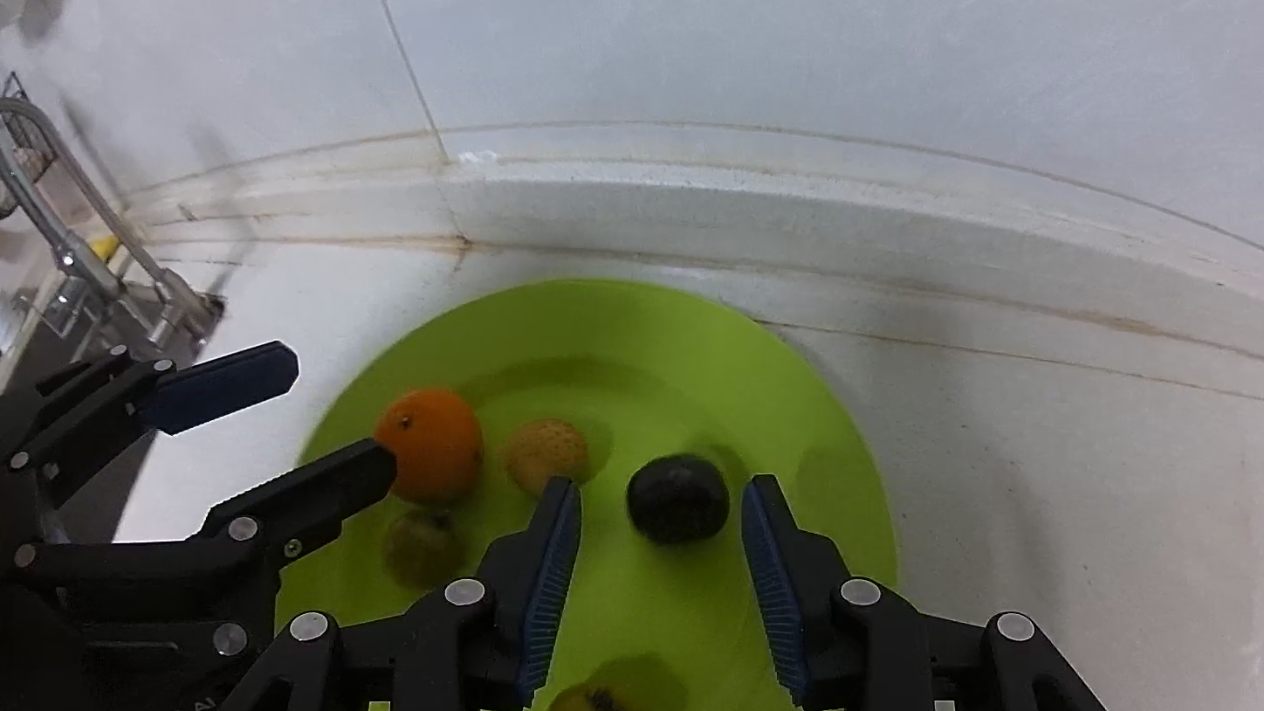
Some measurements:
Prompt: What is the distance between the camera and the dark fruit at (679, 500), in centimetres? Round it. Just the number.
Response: 15

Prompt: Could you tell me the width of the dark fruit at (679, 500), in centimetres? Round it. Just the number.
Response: 3

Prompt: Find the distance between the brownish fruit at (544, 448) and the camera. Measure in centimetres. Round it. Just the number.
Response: 17

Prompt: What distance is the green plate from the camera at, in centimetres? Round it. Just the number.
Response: 20

